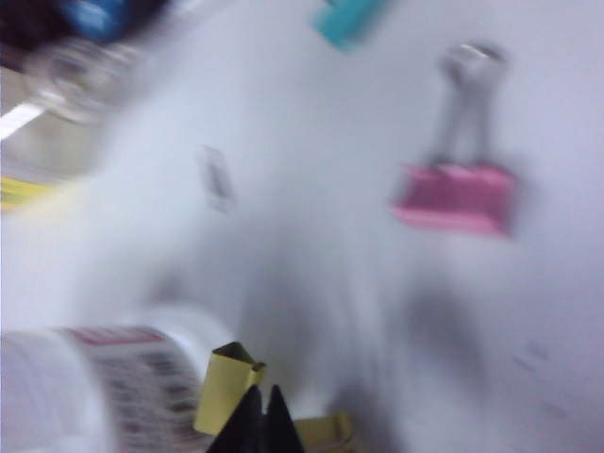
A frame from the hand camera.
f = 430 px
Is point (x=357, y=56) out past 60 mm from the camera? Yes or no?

yes

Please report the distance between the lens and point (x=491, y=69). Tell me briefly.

Roughly 113 mm from the viewpoint.

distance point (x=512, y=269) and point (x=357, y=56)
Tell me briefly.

About 82 mm apart.

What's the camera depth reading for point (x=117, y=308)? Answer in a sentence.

Its depth is about 201 mm.

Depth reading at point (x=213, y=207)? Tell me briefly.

About 171 mm from the camera.

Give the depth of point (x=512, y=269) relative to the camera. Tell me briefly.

Approximately 104 mm.

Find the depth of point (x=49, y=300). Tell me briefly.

Roughly 241 mm from the viewpoint.

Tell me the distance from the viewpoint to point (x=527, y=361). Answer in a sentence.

That's 100 mm.

